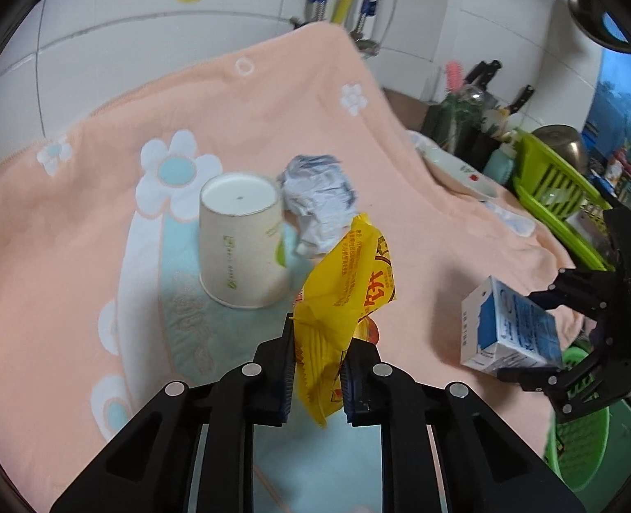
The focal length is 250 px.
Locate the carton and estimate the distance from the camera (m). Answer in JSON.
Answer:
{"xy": [508, 325], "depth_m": 0.140}

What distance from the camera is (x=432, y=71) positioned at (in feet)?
1.421

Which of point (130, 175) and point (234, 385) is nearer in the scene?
point (234, 385)

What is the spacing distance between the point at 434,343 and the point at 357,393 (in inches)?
5.93

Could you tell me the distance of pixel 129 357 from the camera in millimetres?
138

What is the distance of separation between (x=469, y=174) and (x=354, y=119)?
0.326 metres

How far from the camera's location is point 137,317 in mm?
161

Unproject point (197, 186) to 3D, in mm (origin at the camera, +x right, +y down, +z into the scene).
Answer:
(-125, -75, 242)

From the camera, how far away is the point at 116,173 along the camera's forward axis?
0.583ft

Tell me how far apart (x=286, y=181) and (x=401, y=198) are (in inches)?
6.43

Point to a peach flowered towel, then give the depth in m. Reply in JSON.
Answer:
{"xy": [274, 115], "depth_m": 0.276}

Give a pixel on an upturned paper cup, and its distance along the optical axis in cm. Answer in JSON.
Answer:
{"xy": [242, 242], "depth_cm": 14.7}

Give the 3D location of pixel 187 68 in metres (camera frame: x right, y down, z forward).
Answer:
(-0.145, -0.212, 0.200)

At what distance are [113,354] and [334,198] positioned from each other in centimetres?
23.4

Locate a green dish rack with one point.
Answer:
(554, 177)

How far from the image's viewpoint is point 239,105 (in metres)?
0.251

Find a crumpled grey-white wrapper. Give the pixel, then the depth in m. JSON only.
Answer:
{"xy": [320, 201], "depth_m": 0.227}

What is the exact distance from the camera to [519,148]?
0.410m

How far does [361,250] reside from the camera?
4.50 inches

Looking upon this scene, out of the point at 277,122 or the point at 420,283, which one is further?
the point at 277,122

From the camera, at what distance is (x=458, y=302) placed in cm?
22.5

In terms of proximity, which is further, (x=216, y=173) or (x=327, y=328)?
(x=216, y=173)

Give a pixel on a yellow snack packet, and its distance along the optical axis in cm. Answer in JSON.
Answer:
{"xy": [352, 271], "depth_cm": 10.7}
